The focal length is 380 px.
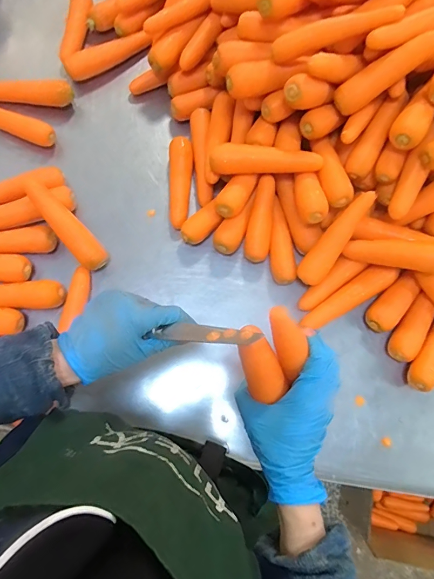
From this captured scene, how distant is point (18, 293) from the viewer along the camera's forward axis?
1.936 feet

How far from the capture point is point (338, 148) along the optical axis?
637 millimetres

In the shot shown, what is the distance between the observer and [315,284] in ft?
1.979

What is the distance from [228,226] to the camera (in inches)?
24.78

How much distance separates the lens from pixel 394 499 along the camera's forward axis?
131.6 cm

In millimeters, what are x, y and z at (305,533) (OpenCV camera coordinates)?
(82, 227, 352)

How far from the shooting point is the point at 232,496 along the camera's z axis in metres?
0.474

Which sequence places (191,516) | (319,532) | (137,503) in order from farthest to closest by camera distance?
(319,532)
(191,516)
(137,503)

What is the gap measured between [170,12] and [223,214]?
41.2 cm

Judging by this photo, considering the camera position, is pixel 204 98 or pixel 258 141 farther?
pixel 204 98

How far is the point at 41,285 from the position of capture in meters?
0.595

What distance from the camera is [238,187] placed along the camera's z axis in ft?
1.976

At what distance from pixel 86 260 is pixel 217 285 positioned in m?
0.217

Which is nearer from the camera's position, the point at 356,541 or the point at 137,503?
the point at 137,503

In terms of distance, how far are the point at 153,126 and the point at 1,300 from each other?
0.416m

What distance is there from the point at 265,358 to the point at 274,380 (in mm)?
28

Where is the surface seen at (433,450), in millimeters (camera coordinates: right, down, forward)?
(333, 247, 582)

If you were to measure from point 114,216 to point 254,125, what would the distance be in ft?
0.938

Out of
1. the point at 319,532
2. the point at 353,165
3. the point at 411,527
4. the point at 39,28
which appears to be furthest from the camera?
the point at 411,527

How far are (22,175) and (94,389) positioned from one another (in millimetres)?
378

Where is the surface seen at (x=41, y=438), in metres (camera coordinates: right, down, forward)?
(-0.147, 0.125, 0.319)

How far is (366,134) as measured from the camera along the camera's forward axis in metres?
0.589
